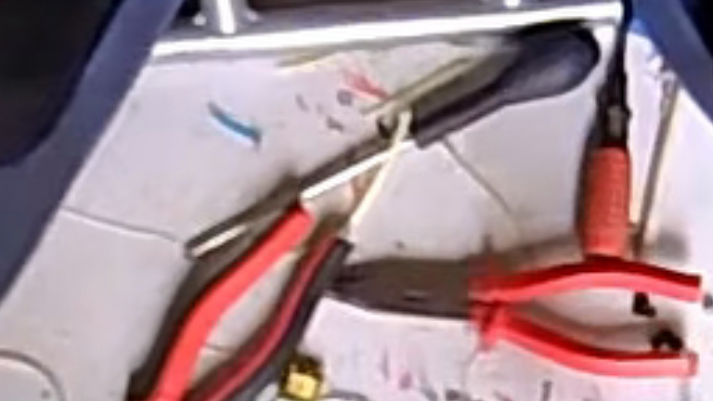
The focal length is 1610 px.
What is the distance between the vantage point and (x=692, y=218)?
776 millimetres

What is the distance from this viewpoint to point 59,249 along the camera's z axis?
2.592ft

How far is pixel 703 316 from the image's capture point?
763 millimetres

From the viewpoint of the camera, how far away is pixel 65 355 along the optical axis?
779 mm

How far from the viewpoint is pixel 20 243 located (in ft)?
2.580

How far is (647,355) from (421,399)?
10.9 centimetres

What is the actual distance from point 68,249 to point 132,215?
0.112ft

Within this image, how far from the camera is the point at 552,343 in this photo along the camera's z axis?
0.744 metres

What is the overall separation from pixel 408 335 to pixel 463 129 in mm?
106

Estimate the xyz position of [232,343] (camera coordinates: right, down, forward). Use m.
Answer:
(-0.058, 0.068, 0.768)

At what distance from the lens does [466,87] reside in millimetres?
804

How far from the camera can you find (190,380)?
765 millimetres

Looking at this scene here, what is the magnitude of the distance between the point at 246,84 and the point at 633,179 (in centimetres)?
19.8

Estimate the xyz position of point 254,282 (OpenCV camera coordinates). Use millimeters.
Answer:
(-48, 39, 765)

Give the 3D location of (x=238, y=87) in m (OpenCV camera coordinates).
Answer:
(-0.058, -0.056, 0.808)

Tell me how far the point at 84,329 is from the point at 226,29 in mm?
161

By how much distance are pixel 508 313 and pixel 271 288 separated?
11.3cm

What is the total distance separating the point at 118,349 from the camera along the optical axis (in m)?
0.782
